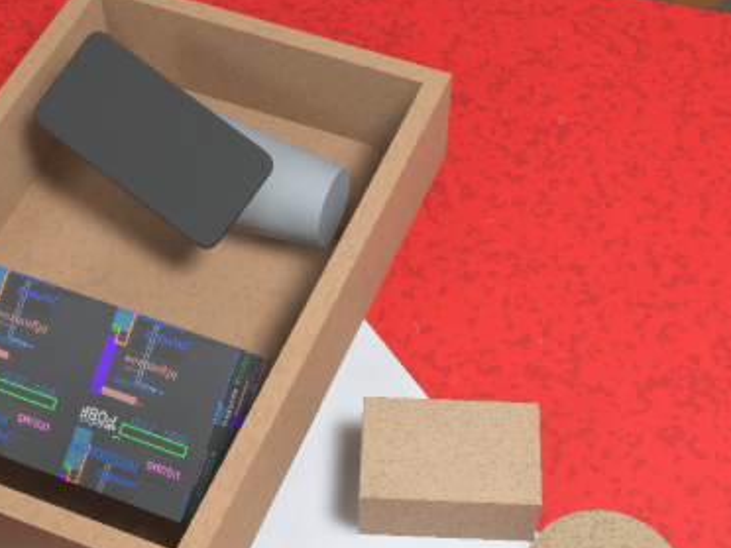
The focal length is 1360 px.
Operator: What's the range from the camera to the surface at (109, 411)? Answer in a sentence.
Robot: Measured from the camera, the surface at (109, 411) is 71.8 cm away.
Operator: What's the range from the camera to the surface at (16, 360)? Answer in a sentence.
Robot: Measured from the camera, the surface at (16, 360) is 73.3 cm away.
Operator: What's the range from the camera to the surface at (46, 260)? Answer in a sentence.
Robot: Measured from the camera, the surface at (46, 260) is 87.2 cm away.
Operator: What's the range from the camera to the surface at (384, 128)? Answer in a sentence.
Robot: Measured from the camera, the surface at (384, 128) is 91.5 cm away.
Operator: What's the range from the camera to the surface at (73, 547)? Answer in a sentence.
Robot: Measured from the camera, the surface at (73, 547) is 67.9 cm away.
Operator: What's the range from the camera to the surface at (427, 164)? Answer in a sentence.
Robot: Measured from the camera, the surface at (427, 164) is 88.6 cm away.
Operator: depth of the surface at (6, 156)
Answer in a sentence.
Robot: The surface at (6, 156) sits 86.7 cm from the camera.
